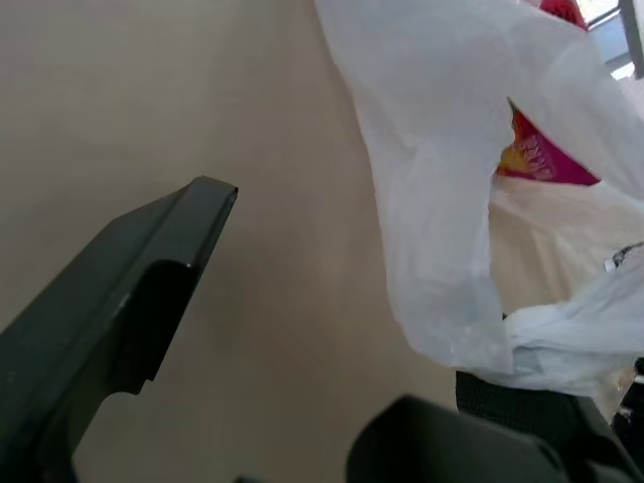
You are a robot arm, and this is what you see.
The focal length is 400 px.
between the surface at (196, 227) and the surface at (492, 163) which is further from camera
Reply in plain English.
Ranking the surface at (196, 227) and the surface at (492, 163) by depth, the farther comes out as the surface at (492, 163).
between the surface at (168, 212) and the surface at (457, 425) which is further from camera
Reply in plain English.
Ranking the surface at (168, 212) and the surface at (457, 425) by depth, the farther comes out as the surface at (168, 212).
Find the distance between the surface at (196, 211) and the camera. (in cm) No need to be exact. Reply in plain English.
Looking through the camera, the surface at (196, 211) is about 7 centimeters away.
Camera-to-surface at (129, 388) range? (in cm) No need to be exact. Reply in plain English.
The picture puts the surface at (129, 388) at a depth of 7 centimeters.
The surface at (124, 288): less than 3 centimeters from camera? Write 1 for yes and 0 for no.
0
How far is the surface at (196, 227) away from the surface at (492, 163)? (in cm) No need to be exact. Reply in plain English.
distance from the surface at (196, 227) to the surface at (492, 163) is roughly 15 centimeters
Could you tell me how far apart the surface at (457, 425) and the surface at (196, 211) really are? (in cm) No need to be exact. Reply in plain English.
In the real scene, the surface at (457, 425) and the surface at (196, 211) are separated by 6 centimeters, point to point.
